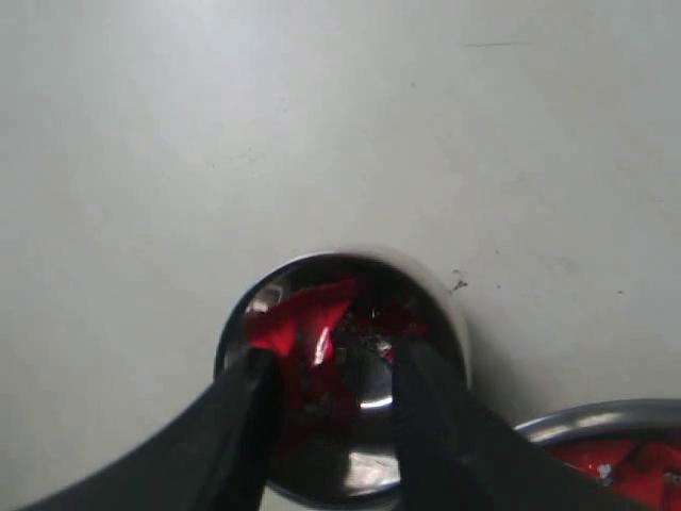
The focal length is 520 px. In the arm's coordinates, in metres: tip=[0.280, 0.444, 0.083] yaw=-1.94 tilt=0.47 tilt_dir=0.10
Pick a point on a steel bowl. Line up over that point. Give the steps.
Steel bowl: at (346, 471)
Where the gripper would land: (337, 371)
Gap right in the image ≈ 0.000 m
Gap up in the image ≈ -0.028 m
Image right, in the arm's axes = (cos(yaw), sin(yaw)) = (cos(-1.94), sin(-1.94)) = (-0.361, -0.933)
Image up, in the arm's axes = (-sin(yaw), cos(yaw)) = (0.933, -0.361)
Move = gap right · image right + gap up · image up = 0.000 · (-0.361, -0.933) + (-0.028) · (0.933, -0.361) = (-0.026, 0.010) m
New position = tip + move = (0.280, 0.444) + (-0.026, 0.010) = (0.254, 0.454) m
Length of the move = √((-0.026)² + 0.010²) = 0.028 m
Lined up to begin with (within 0.02 m)? 0.028 ≥ 0.02, so no
